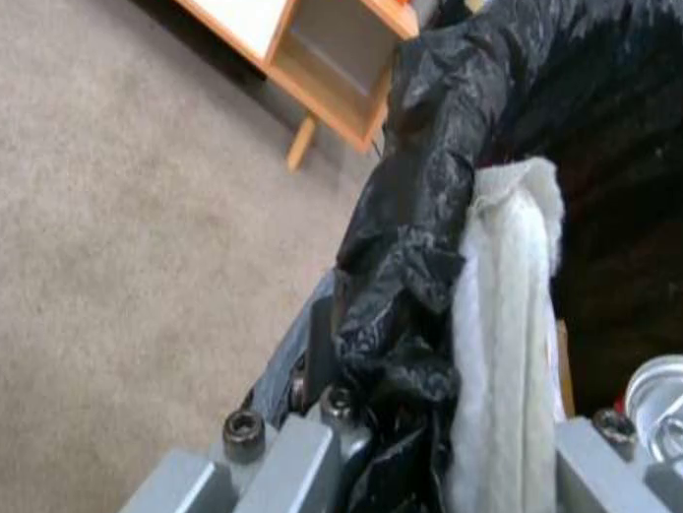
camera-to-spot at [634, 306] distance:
21.3 cm
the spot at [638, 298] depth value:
21.2 cm
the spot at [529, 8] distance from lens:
12.8 cm
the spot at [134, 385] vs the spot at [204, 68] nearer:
The spot at [134, 385]
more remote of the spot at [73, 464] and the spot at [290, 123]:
The spot at [290, 123]
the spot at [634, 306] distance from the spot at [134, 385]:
63.1 cm
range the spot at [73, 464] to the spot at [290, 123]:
103.5 cm
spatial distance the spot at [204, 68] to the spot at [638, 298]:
130.5 cm
